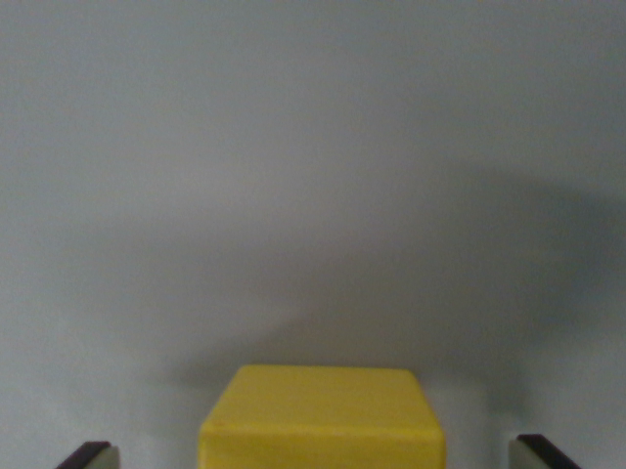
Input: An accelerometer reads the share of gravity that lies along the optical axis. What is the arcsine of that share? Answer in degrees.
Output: 85 degrees
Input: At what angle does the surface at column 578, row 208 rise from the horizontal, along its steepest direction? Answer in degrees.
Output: 0 degrees
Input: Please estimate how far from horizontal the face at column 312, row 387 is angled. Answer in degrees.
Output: 88 degrees
